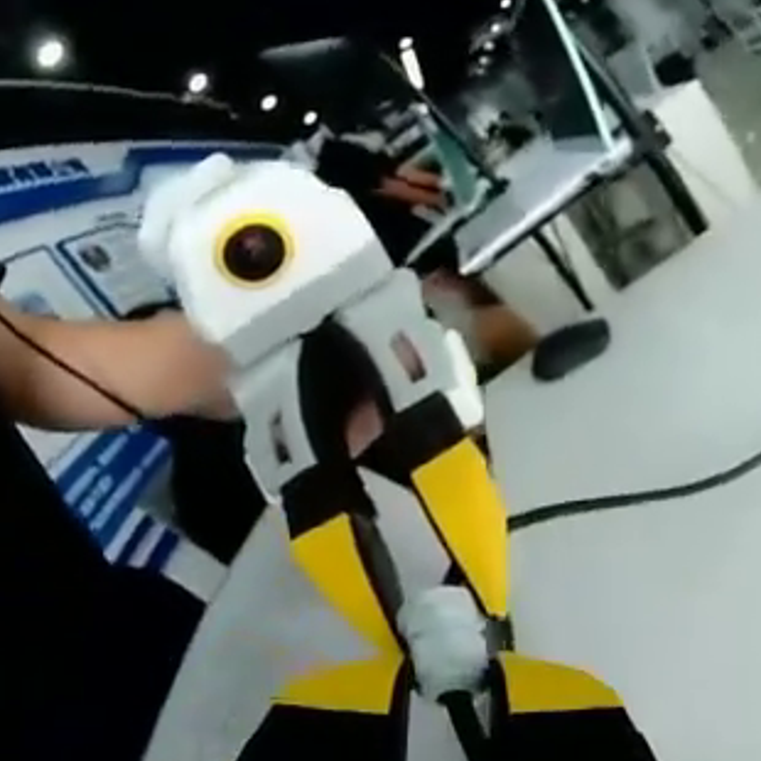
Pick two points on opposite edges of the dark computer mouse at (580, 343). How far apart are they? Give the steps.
Actual span ≈ 9.2 cm
Edges: (533, 367), (610, 328)
Apparent span = √((610 - 533)² + (367 - 328)²) = 86 px
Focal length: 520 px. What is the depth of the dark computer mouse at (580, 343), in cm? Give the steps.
Distance = focal length · actual span / apparent span = 520 · 9.2 / 86 = 55.6 cm
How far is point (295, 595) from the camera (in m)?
0.312
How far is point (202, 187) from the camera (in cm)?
18.4
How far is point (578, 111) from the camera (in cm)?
57.4
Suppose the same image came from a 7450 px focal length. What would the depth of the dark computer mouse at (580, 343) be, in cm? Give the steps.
Distance = focal length · actual span / apparent span = 7450 · 9.2 / 86 = 797.0 cm
